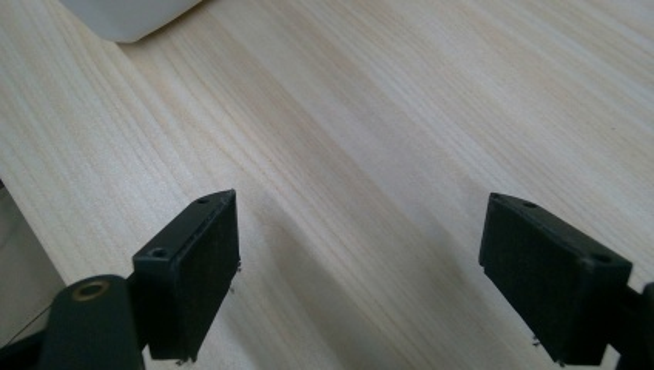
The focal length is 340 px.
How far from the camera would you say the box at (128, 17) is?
That's 12.4 centimeters.

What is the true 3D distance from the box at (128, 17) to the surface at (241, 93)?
4.8 centimeters

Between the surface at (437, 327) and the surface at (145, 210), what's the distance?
I get 11.1 centimeters.

